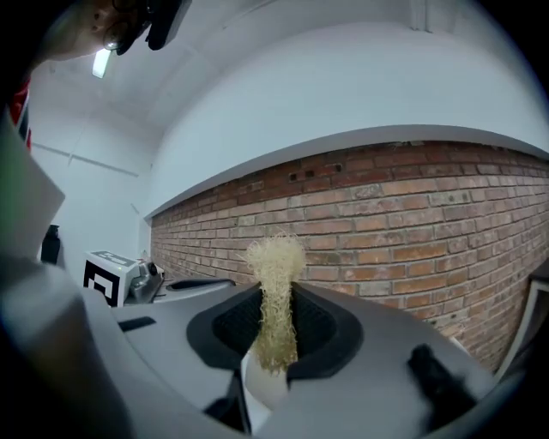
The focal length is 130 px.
Prompt: Which one is less deep in the scene, point (203, 156) or point (345, 152)?
1: point (345, 152) 2: point (203, 156)
Response: 1

Prompt: How far does the camera sit from point (339, 169)?
1: 0.22 meters 2: 0.33 meters 3: 0.48 meters
Response: 3

Prompt: How far away from the viewer does point (342, 211) sit?
1: 0.22 meters 2: 0.10 meters 3: 0.46 meters
Response: 3

